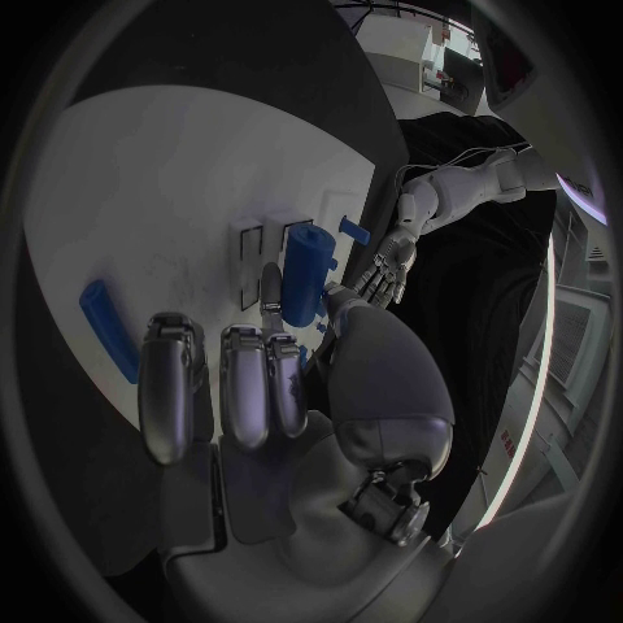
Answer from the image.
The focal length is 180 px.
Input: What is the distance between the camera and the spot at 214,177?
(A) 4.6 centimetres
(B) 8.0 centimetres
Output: B
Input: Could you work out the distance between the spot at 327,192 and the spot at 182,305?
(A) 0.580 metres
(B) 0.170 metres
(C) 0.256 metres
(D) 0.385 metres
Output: B
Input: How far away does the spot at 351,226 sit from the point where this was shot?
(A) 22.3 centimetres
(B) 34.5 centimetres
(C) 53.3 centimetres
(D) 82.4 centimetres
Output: A
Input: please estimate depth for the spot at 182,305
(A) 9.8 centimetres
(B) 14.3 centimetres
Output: A
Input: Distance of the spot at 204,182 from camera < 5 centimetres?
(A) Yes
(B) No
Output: B
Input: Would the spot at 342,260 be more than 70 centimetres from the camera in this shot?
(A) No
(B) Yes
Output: A
